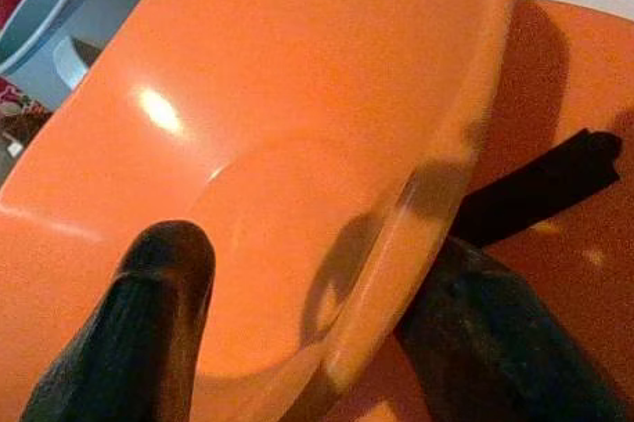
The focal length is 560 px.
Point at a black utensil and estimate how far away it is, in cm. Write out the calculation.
Position in the image: (536, 183)
Edge pixels: (524, 165), (553, 216)
Apparent size = √((553 − 524)² + (216 − 165)²) = 59 px
Actual size ≈ 1.2 cm
Distance = focal length × actual size / apparent size = 560 × 1.2 / 59 = 11.4 cm
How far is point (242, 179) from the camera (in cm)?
19.4
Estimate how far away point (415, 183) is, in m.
0.079
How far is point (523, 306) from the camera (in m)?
0.068
